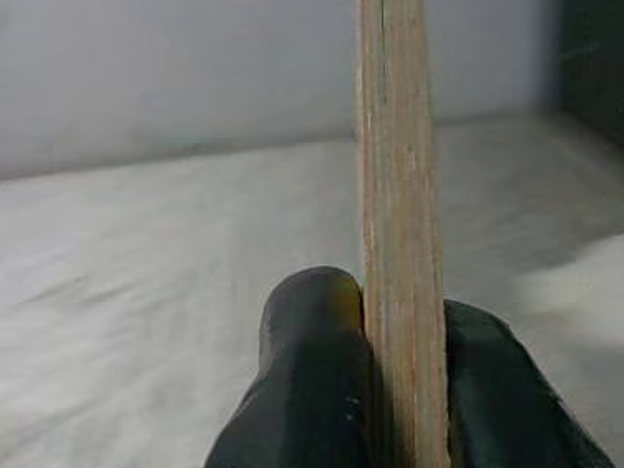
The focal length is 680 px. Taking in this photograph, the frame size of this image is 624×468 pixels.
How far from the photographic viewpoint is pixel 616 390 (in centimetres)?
56.5

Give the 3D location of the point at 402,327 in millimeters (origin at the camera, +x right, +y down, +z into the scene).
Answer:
(10, 11, 77)

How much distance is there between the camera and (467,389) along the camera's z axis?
0.231ft

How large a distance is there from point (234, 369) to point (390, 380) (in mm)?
706

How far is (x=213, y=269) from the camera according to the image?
3.202 ft

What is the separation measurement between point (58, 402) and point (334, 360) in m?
0.749

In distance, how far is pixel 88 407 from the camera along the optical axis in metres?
0.729

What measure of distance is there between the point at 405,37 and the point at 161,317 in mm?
815

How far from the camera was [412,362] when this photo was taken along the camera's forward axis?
7.5cm

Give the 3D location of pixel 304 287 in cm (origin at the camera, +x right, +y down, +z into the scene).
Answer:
(-0.1, 0.8, 9.4)

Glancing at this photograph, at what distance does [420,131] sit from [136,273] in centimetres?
94.3

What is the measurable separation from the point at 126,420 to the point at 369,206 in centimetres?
67.3

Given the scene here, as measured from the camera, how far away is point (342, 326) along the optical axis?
0.266ft

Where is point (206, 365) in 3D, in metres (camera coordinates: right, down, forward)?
(-0.122, 0.151, 0.773)

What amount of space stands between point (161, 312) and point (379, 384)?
2.750ft

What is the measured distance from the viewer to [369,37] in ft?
0.339

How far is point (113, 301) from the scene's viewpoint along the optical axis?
0.925 metres

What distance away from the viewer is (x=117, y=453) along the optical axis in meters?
0.659
